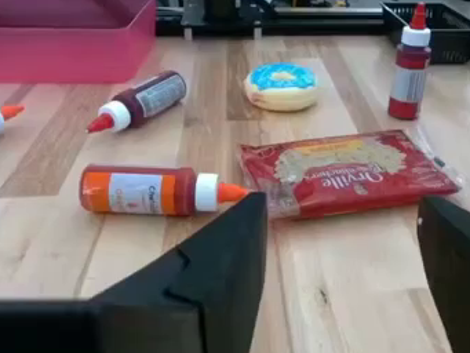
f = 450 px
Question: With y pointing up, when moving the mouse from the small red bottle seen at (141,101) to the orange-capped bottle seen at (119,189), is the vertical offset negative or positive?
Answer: negative

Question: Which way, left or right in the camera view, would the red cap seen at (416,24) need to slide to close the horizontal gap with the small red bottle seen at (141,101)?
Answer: left

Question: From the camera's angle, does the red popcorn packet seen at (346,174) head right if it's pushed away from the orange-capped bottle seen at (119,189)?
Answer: yes

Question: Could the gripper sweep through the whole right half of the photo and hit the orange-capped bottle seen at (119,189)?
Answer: no

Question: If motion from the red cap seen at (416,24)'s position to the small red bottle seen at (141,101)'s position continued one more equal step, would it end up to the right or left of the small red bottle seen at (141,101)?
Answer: left

